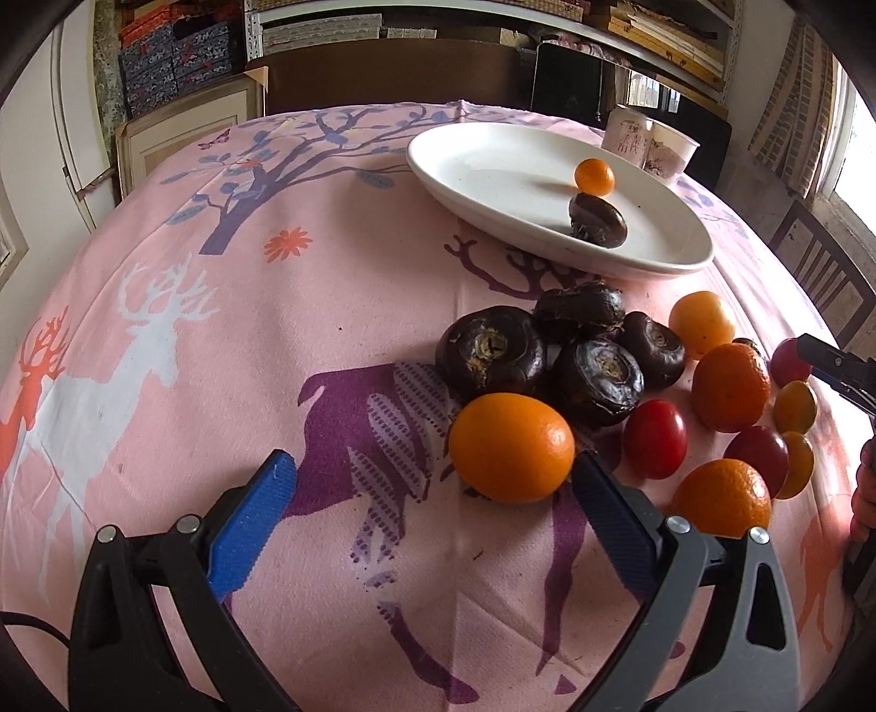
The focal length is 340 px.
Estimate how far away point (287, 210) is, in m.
0.214
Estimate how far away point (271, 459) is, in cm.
9.8
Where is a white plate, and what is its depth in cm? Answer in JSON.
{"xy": [506, 179], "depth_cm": 25.3}
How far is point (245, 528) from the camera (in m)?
0.072
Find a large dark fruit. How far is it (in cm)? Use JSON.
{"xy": [494, 349], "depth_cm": 12.9}
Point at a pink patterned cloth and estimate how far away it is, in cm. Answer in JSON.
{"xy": [272, 295], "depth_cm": 16.2}
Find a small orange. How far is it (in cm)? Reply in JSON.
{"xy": [512, 446], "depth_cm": 9.3}
